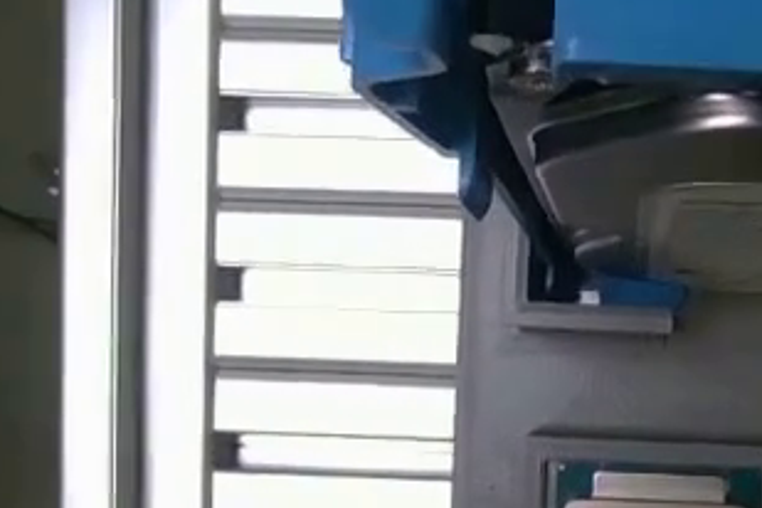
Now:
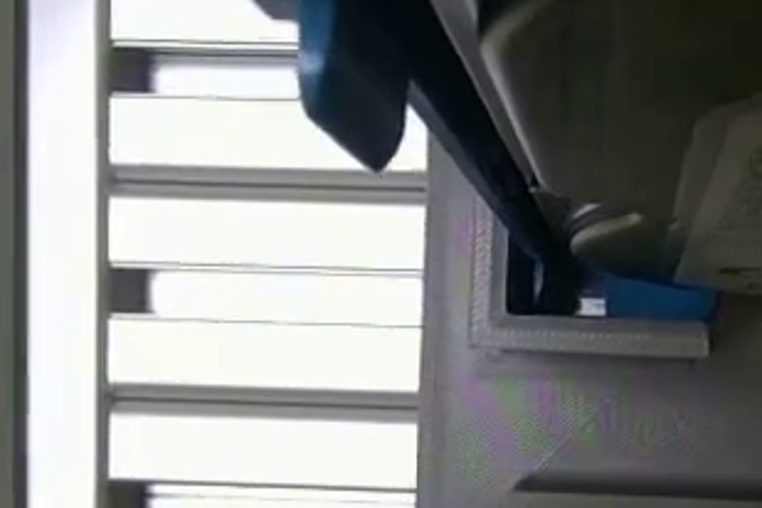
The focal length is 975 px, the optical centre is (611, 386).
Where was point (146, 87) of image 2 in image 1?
[243, 125]
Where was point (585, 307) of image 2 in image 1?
[584, 297]
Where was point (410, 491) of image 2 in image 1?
[449, 440]
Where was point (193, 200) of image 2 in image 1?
[281, 214]
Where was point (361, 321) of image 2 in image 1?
[409, 309]
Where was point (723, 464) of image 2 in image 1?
[689, 419]
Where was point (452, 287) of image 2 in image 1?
[484, 282]
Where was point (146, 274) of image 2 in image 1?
[241, 272]
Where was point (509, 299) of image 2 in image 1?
[528, 291]
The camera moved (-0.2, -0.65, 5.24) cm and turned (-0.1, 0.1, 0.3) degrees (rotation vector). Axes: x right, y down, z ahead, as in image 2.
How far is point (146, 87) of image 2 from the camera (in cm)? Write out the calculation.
In image 1: (243, 125)
Lens distortion: small
Without the rotation = (243, 125) rotated by (0.1, -0.1, -0.3) degrees = (240, 125)
Disparity in x = 240 - 146 = 94 px
Pixels from centre = 240 - 611 = -371 px
Depth = (focal length * move right - pixels from centre * move ahead) / disparity = (975 * (-0.2) - (-371) * 5.24) / 94 = (-195 - (-1944.04)) / 94 = 1749.04 / 94 = 18.6 cm
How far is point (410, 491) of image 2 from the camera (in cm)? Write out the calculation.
In image 1: (449, 440)
Lens distortion: small
Without the rotation = (449, 440) rotated by (0.1, -0.1, -0.3) degrees = (448, 439)
Disparity in y = 439 - 491 = -52 px
Pixels from centre = 439 - 386 = 53 px
Depth = (focal length * move down - pixels from centre * move ahead) / disparity = (975 * (-0.65) - 53 * 5.24) / (-52) = (-633.75 - 277.72) / (-52) = -911.47 / (-52) = 17.5 cm
